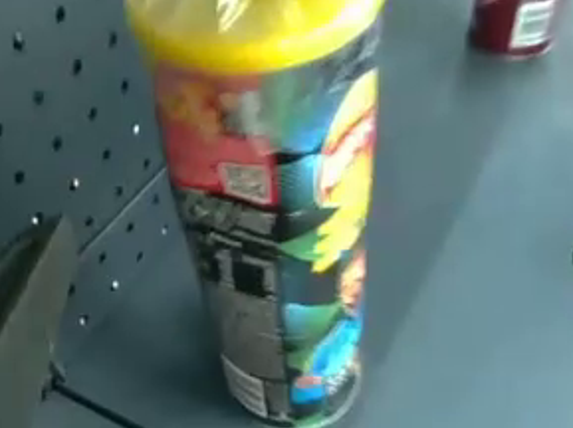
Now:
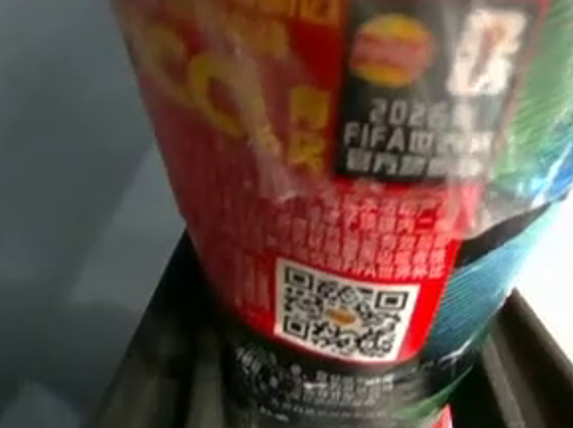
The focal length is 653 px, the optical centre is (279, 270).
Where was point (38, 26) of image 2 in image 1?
hidden
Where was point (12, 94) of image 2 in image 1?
hidden
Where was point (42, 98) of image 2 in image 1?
hidden
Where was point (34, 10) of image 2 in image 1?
hidden
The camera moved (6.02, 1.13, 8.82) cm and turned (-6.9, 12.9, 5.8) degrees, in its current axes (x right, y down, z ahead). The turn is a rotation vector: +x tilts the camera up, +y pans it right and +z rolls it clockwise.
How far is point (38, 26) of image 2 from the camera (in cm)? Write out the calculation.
Same point in image 1: hidden, so can't triangulate
Estimated depth ≈ 34.3 cm
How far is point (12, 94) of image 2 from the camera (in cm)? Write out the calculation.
Same point in image 1: hidden, so can't triangulate
Estimated depth ≈ 31.1 cm
